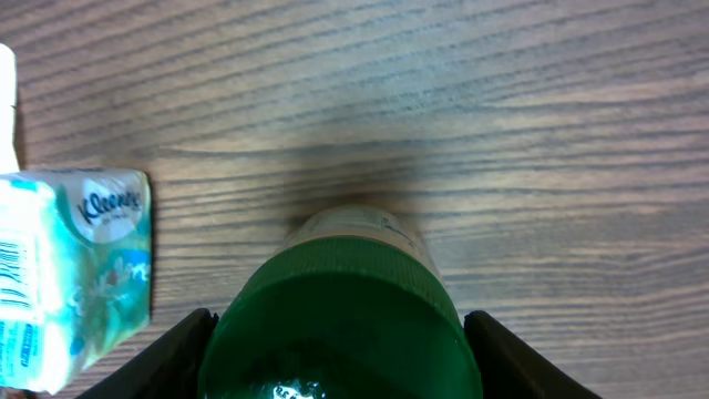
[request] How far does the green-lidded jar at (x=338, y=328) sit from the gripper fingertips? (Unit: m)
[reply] 0.026m
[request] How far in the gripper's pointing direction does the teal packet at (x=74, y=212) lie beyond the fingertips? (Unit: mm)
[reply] 35mm
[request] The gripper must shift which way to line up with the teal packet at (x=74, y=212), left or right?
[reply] left
